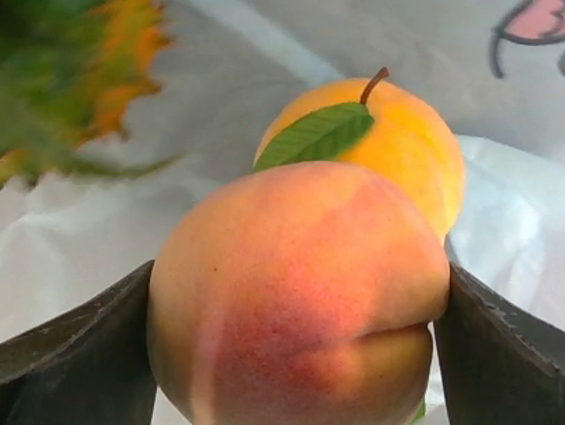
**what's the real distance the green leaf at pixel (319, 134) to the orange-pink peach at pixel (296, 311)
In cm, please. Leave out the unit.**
7.6

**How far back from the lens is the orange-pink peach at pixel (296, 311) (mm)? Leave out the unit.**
98

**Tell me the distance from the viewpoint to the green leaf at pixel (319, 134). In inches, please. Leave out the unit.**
6.3

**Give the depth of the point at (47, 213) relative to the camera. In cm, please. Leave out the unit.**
21.4

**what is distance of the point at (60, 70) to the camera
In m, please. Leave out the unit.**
0.128

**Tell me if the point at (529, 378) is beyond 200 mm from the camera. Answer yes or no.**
no

